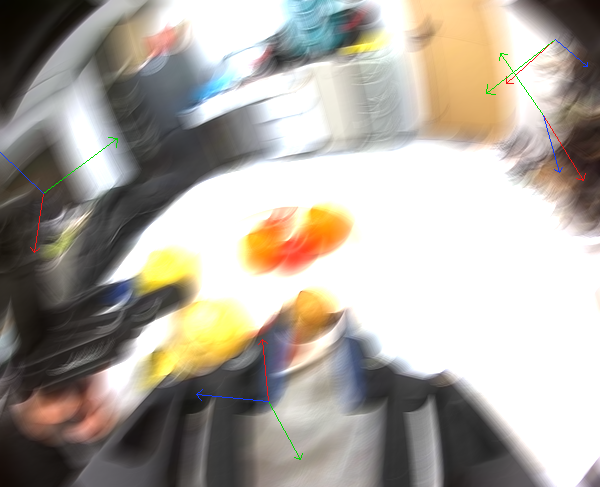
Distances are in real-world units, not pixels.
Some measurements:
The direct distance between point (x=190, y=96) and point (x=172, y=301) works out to 92 inches.
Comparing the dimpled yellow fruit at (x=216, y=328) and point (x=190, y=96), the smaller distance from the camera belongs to the dimpled yellow fruit at (x=216, y=328).
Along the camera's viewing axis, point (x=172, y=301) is 5 inches out.
